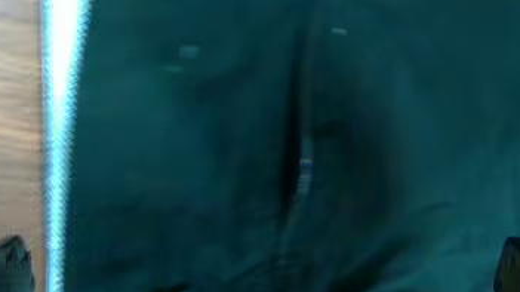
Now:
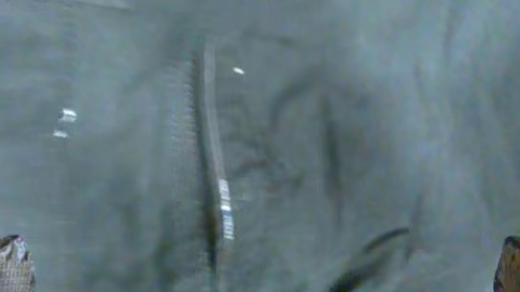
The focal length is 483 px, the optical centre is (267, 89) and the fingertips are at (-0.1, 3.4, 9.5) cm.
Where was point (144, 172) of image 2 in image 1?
[242, 119]
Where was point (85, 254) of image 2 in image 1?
[175, 189]
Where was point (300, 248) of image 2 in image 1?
[357, 210]
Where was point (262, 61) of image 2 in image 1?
[364, 25]
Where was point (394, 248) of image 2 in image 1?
[436, 220]
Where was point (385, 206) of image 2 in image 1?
[436, 181]
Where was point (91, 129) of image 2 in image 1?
[205, 68]
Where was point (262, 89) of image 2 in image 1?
[357, 54]
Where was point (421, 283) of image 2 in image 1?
[452, 261]
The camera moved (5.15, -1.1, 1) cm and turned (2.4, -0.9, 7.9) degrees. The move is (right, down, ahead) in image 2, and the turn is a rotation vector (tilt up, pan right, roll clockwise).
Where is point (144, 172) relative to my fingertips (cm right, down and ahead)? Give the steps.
In image 1: (242, 119)
Lens distortion: small
Without the rotation = (242, 119) rotated by (-2.4, 0.9, -7.9) degrees = (255, 142)
Parallax in x = 255 - 144 = 111 px
Pixels from centre = 255 - 267 = -12 px
Depth = (focal length * move right - pixels from centre * move ahead) / parallax = (483 * 5.15 - (-12) * 1) / 111 = (2487.45 - (-12)) / 111 = 2499.45 / 111 = 22.5 cm
Right of the camera = (x - centre x) * depth / focal length = (144 - 267) * 22.5 / 483 = -5.7 cm
Down from the camera = (y - centre y) * depth / focal length = (172 - 89) * 22.5 / 483 = 3.9 cm
Offset = (right, down, depth) - fingertips = (-5.7, 3.9, 22.5) - (-0.1, 3.4, 9.5) = (-5.6, 0.5, 13.0) cm
Between the fingers? no
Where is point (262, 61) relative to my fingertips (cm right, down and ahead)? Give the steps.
In image 1: (364, 25)
Lens distortion: small
Without the rotation = (364, 25) rotated by (-2.4, 0.9, -7.9) degrees = (363, 32)
Parallax in x = 363 - 262 = 101 px
Pixels from centre = 363 - 267 = 96 px
Depth = (focal length * move right - pixels from centre * move ahead) / parallax = (483 * 5.15 - 96 * 1) / 101 = (2487.45 - 96) / 101 = 2391.45 / 101 = 23.7 cm
Right of the camera = (x - centre x) * depth / focal length = (262 - 267) * 23.7 / 483 = -0.2 cm
Down from the camera = (y - centre y) * depth / focal length = (61 - 89) * 23.7 / 483 = -1.4 cm
Offset = (right, down, depth) - fingertips = (-0.2, -1.4, 23.7) - (-0.1, 3.4, 9.5) = (-0.1, -4.8, 14.2) cm
Between the fingers? no
